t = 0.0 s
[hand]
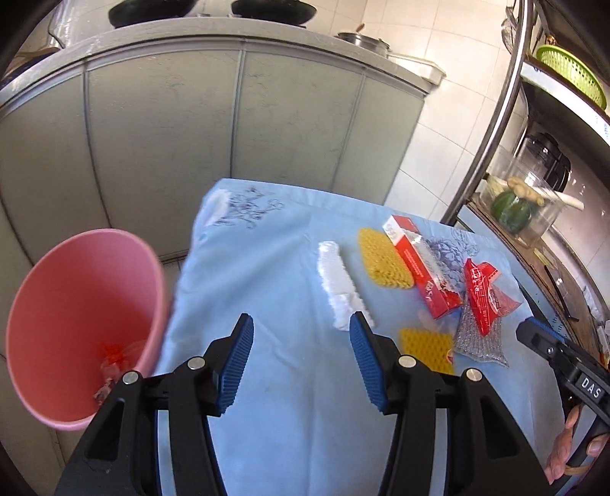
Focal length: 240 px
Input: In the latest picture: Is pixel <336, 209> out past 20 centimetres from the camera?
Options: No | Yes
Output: Yes
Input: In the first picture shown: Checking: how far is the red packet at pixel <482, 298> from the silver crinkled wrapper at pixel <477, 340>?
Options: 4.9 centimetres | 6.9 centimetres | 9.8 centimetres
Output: 4.9 centimetres
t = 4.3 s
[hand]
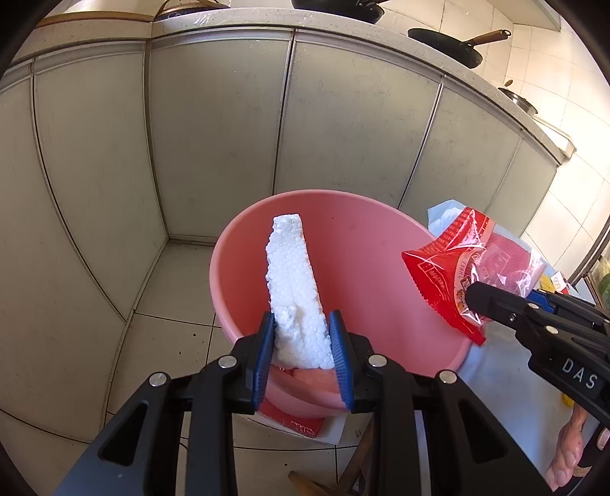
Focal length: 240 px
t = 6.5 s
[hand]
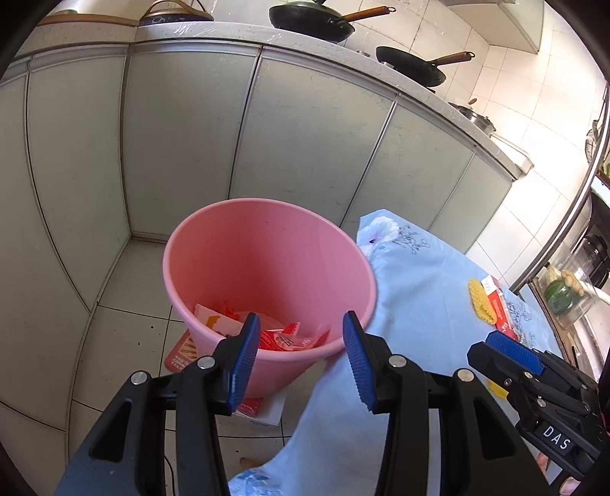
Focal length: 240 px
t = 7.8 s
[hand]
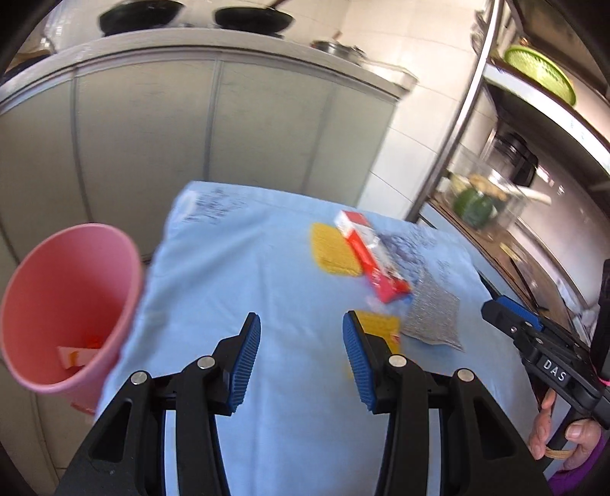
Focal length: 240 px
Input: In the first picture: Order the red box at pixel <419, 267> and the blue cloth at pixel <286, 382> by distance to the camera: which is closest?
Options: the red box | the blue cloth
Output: the blue cloth
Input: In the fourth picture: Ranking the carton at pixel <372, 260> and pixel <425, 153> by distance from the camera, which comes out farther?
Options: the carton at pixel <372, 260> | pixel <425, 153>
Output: pixel <425, 153>
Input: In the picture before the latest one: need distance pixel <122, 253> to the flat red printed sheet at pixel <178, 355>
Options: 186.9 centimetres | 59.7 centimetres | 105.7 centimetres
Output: 59.7 centimetres
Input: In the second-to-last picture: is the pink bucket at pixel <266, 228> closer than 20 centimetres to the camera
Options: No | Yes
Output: No
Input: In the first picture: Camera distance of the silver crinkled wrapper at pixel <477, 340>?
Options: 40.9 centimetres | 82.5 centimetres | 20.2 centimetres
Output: 20.2 centimetres
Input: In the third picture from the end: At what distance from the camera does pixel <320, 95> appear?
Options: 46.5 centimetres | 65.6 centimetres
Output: 46.5 centimetres
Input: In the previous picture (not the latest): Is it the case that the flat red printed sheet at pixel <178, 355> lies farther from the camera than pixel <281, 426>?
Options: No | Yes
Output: No
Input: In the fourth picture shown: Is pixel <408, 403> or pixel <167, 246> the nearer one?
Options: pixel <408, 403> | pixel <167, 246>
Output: pixel <408, 403>
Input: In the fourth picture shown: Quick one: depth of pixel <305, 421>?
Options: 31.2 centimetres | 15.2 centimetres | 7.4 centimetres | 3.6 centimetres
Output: 15.2 centimetres
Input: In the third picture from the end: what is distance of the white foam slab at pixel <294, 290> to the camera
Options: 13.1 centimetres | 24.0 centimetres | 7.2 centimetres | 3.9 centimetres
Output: 13.1 centimetres
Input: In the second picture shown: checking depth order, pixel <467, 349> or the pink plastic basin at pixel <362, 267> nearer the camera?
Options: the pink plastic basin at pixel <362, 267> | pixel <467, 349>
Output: pixel <467, 349>
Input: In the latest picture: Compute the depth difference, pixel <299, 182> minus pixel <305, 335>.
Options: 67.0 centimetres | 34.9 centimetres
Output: 67.0 centimetres
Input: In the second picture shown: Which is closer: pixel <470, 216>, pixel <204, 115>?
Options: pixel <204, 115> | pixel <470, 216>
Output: pixel <470, 216>
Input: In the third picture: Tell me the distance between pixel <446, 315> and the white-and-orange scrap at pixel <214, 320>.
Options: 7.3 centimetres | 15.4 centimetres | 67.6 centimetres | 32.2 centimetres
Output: 32.2 centimetres
